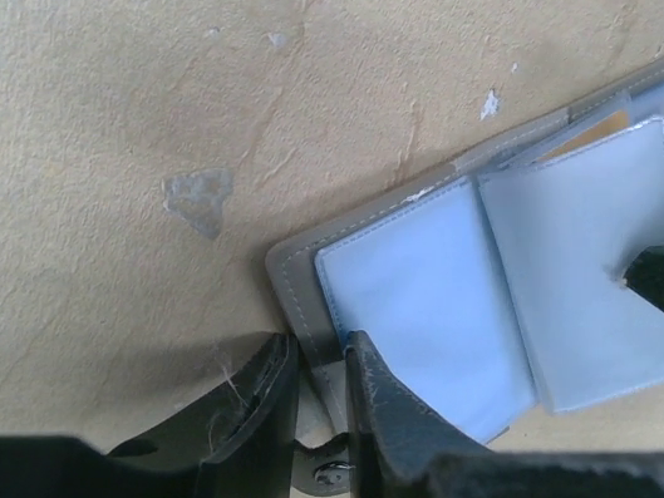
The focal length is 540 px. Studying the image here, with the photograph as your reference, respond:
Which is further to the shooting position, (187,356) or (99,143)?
(187,356)

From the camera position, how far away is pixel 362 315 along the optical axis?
5.93 inches

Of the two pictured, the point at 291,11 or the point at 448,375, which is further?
the point at 448,375

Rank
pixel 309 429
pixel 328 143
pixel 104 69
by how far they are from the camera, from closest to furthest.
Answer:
pixel 104 69 < pixel 328 143 < pixel 309 429

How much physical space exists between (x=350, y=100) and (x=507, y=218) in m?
0.057

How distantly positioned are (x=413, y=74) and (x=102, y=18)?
75 millimetres

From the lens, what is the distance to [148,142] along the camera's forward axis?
12.3 centimetres

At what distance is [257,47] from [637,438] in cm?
23.2

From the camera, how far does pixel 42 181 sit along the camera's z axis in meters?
0.117

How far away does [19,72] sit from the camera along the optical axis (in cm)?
11.0

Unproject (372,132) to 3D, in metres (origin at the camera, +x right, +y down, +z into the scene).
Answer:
(0.011, -0.031, 0.142)

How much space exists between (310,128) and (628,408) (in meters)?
0.189

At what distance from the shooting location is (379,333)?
0.505 ft

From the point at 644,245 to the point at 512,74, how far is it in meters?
0.062

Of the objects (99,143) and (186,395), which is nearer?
(99,143)

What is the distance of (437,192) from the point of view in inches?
5.93

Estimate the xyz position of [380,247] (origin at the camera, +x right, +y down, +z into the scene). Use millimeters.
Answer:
(14, 0, 148)

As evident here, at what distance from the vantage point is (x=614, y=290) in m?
0.156

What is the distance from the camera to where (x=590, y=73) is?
0.162 metres

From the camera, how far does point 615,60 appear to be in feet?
0.538

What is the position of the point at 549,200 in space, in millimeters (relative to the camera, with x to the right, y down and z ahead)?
(60, -14, 147)

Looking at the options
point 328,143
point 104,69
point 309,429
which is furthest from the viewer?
point 309,429

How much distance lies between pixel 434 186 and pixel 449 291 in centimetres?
3.2
